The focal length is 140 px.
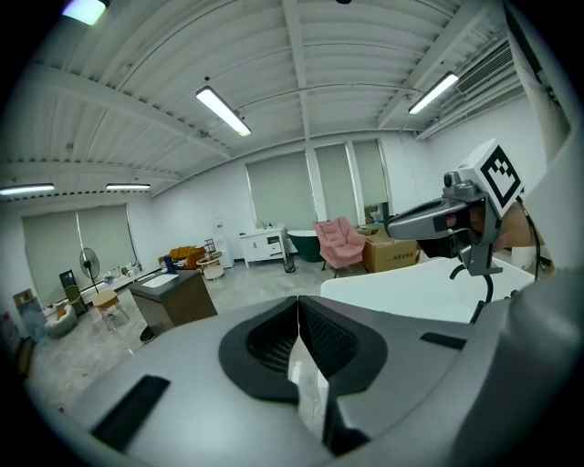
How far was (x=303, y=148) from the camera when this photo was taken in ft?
9.66

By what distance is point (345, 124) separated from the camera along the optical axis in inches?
97.63

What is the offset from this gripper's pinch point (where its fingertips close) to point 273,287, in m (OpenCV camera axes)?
(-0.322, 0.833, 1.954)

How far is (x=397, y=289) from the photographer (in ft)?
2.39

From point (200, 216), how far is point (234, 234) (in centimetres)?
117.8

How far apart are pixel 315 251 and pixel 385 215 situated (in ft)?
6.83

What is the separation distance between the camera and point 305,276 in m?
2.24

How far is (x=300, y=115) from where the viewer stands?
2.10 m

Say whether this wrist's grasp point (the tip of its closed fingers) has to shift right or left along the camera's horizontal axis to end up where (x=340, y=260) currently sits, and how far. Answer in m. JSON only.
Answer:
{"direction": "right", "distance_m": 0.635}

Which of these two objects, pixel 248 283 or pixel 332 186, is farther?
pixel 332 186

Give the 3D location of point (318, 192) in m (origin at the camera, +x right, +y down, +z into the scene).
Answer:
(0.599, -0.909, 3.110)

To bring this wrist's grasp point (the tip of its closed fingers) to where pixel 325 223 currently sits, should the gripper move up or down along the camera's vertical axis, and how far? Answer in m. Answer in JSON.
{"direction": "up", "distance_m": 0.204}

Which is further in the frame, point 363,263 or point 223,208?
point 223,208

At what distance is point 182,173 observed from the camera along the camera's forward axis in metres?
3.08

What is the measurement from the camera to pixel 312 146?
2.92 m

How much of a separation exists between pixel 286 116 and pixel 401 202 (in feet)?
10.40

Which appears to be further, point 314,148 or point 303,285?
point 314,148

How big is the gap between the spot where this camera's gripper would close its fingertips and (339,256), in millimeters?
1786

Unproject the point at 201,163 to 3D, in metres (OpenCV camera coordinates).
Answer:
(-2.413, -1.790, 2.997)

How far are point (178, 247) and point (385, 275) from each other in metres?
5.20

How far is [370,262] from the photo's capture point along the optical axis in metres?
1.84

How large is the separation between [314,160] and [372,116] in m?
1.68

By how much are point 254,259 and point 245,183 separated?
184.9 cm

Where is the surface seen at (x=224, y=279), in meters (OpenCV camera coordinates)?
(-1.403, 0.986, 2.574)

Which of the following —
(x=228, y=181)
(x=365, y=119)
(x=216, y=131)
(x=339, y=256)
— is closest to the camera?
(x=339, y=256)

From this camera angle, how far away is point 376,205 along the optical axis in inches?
119.02

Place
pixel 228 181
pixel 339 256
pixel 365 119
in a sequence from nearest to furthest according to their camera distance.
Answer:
pixel 339 256 → pixel 365 119 → pixel 228 181
